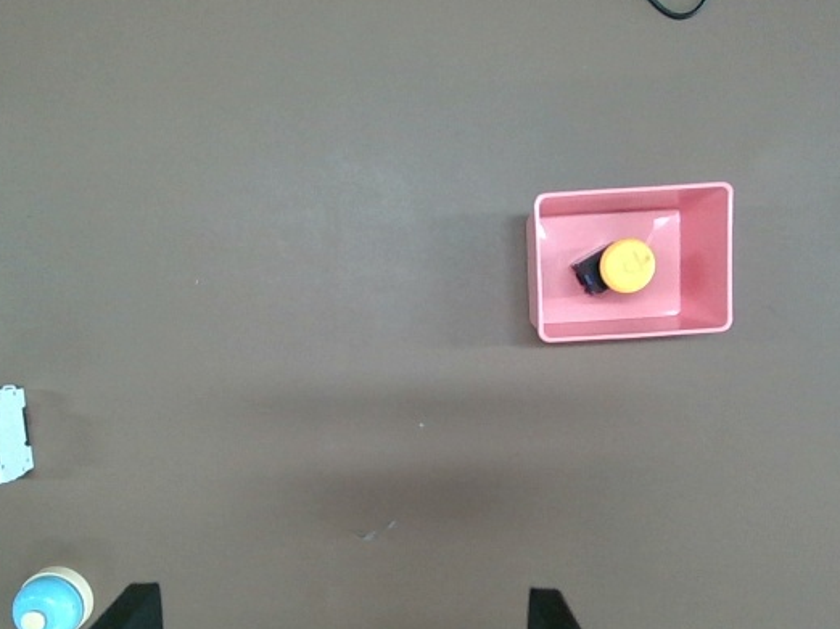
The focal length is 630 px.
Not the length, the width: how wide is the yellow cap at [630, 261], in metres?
0.038 metres.
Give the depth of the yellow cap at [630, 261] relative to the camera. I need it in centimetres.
44.4 centimetres.
